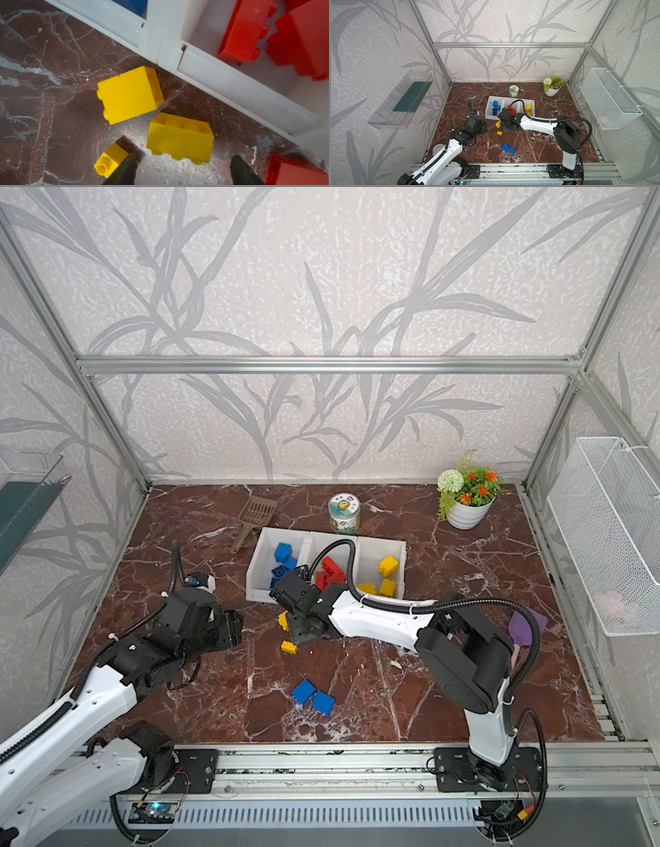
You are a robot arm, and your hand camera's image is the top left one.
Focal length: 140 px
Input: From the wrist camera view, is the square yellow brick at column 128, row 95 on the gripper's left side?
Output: Yep
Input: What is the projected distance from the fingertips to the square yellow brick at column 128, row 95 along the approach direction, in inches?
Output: About 1.2 in, forward only.
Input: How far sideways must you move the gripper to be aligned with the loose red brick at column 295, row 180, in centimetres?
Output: That's 9.5 cm right.
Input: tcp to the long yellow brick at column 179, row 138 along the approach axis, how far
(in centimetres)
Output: Around 1.4 cm forward.
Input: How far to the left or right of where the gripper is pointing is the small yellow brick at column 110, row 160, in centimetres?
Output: Approximately 5.9 cm left.
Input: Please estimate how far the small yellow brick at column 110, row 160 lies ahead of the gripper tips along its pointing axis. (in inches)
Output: 0.7 in more.
